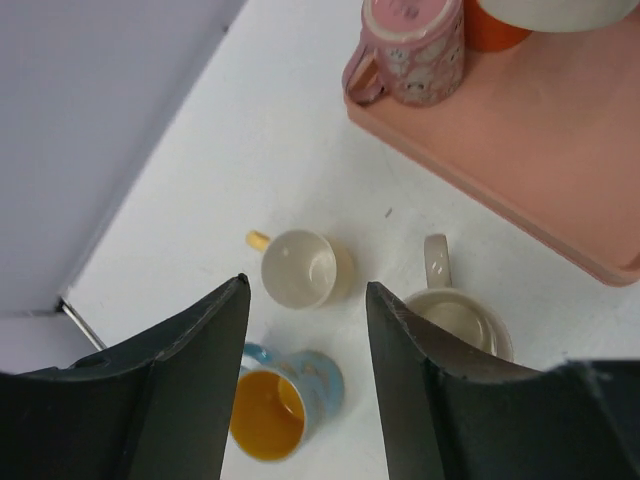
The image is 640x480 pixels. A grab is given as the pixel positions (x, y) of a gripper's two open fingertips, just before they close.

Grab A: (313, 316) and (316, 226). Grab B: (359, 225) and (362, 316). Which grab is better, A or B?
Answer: A

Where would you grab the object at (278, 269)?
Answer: [[301, 315], [314, 226]]

